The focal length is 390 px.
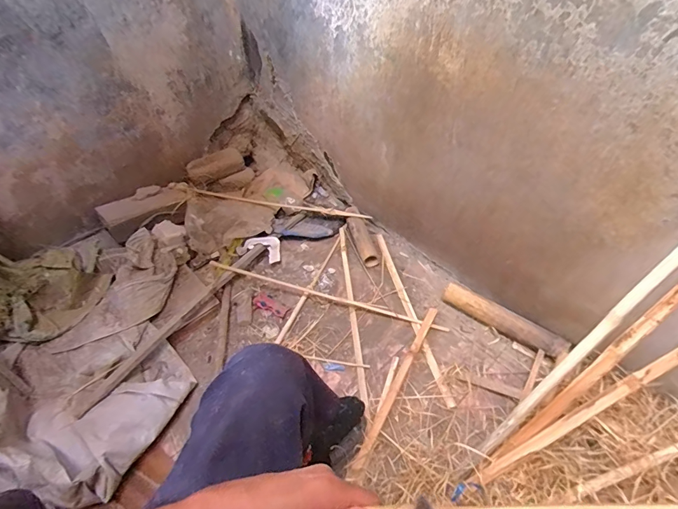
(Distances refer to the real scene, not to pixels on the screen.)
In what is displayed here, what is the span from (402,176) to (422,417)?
658mm

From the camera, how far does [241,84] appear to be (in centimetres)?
143.2

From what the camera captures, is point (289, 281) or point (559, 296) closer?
point (559, 296)

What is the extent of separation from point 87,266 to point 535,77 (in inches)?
53.94

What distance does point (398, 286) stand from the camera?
3.965 feet

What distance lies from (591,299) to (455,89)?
57.0cm

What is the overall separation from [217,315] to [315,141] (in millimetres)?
674

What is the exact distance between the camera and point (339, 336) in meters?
1.12

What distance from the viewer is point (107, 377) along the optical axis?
0.96 metres

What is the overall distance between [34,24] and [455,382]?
142.1 centimetres

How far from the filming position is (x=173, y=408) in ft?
3.21

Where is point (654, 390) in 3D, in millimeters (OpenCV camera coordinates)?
(718, 309, 892)

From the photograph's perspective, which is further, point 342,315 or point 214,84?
point 214,84

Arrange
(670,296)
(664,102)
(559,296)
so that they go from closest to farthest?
(664,102), (670,296), (559,296)

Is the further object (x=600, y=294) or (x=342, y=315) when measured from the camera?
(x=342, y=315)

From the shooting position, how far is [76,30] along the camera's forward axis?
1.07 metres

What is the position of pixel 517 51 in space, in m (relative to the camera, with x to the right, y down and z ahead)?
(0.330, -0.376, 0.725)

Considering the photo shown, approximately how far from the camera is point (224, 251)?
132.6 centimetres

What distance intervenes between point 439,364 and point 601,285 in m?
0.43

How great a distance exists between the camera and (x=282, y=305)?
47.03 inches

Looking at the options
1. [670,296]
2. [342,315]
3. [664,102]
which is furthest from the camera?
[342,315]

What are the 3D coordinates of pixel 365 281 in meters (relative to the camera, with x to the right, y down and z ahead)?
(0.084, 0.086, 1.249)

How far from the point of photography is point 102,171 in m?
1.34
